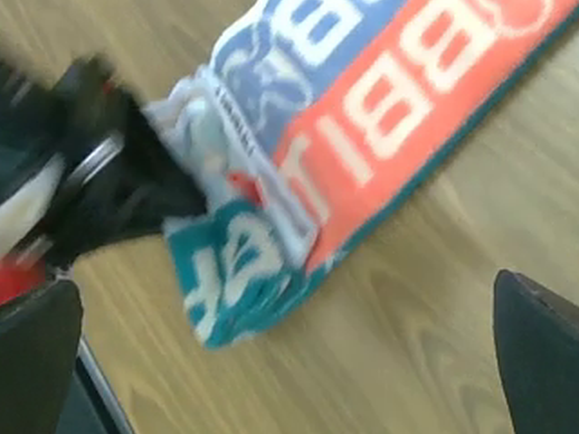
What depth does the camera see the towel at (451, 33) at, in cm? 29.9
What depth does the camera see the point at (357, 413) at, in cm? 33.2
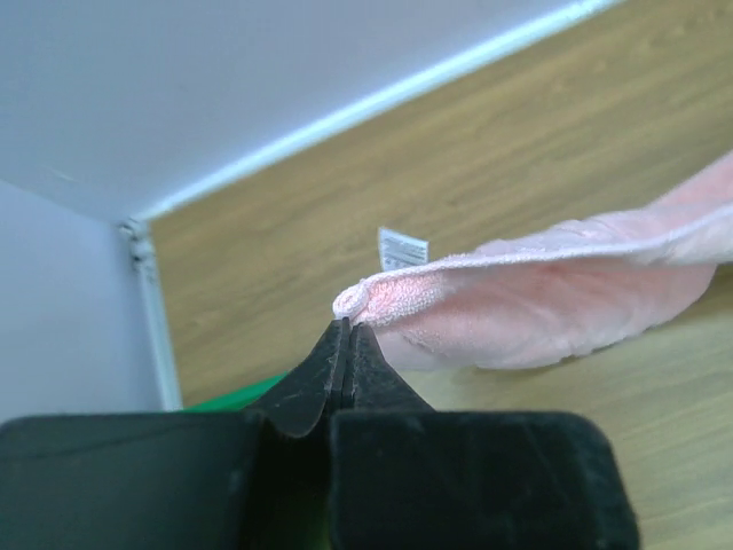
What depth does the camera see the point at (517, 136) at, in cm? 46.7
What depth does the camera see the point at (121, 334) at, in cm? 53.0
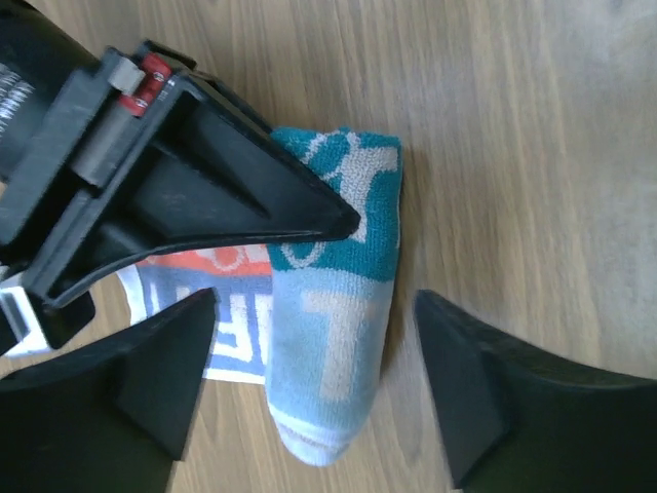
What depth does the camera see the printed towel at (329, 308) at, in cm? 16.4
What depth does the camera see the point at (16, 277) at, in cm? 16.5
